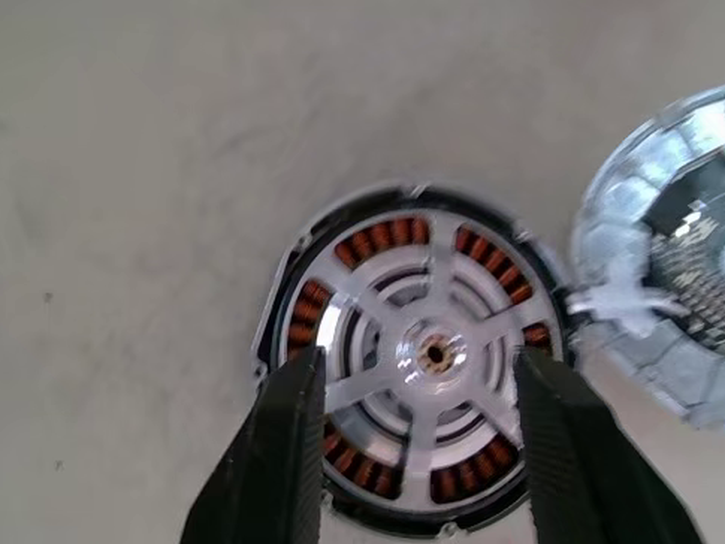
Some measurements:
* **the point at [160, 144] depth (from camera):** 169 mm
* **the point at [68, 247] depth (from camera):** 156 mm
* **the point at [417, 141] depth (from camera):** 193 mm
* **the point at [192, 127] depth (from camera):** 172 mm
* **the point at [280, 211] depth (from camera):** 175 mm
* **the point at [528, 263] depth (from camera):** 162 mm
